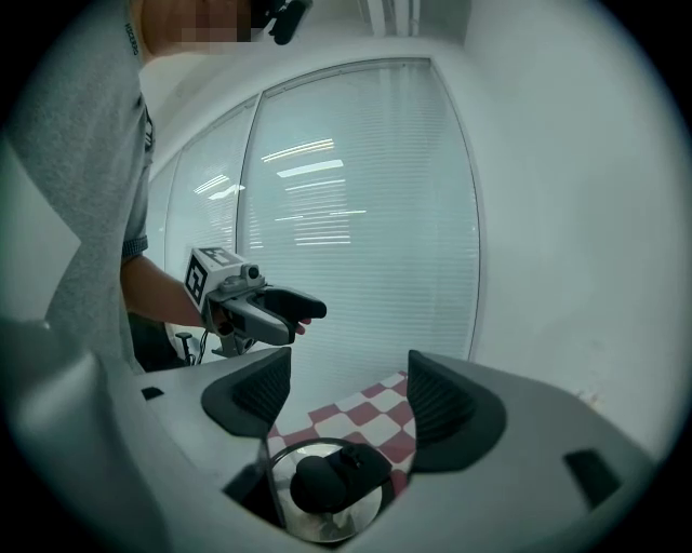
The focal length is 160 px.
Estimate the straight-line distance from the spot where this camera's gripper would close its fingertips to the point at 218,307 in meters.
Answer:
0.15

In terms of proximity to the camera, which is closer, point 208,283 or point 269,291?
point 208,283

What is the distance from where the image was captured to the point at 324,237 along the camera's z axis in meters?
0.63

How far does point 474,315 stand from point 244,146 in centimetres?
138.4

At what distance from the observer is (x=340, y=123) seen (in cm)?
58.7

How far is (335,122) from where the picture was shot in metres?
0.59

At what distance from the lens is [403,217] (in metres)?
0.55

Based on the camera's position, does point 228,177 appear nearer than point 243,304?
No

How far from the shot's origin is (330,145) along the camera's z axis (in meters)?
0.60

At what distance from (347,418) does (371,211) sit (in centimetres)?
66.5

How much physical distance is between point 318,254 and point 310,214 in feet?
0.56

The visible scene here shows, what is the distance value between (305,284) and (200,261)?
1.644 feet

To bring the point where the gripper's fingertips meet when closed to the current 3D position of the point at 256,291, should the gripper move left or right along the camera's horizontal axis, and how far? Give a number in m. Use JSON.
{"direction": "left", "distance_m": 0.123}

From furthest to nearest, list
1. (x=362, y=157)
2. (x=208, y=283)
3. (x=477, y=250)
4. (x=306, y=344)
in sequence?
(x=306, y=344)
(x=362, y=157)
(x=477, y=250)
(x=208, y=283)

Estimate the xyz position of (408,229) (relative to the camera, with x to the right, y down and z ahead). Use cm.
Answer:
(21.5, -15.7, 55.1)

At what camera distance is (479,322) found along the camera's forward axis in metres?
0.49

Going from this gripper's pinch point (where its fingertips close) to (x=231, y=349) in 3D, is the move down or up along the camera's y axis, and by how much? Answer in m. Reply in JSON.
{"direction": "down", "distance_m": 0.049}

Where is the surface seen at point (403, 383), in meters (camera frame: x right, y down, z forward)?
(0.193, 0.378, 0.485)

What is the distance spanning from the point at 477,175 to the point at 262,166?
960 mm

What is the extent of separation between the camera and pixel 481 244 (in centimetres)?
47.7

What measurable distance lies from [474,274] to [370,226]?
0.41 metres

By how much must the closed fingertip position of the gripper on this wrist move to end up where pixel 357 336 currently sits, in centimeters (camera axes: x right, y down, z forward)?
(4.6, 19.3, 51.3)

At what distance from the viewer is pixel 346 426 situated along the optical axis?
0.33m

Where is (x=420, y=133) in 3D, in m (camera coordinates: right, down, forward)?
(0.292, -0.566, 0.509)

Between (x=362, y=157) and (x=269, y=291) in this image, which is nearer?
(x=269, y=291)

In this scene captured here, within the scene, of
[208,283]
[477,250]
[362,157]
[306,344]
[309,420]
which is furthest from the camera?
[306,344]

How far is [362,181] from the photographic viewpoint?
58.1 centimetres
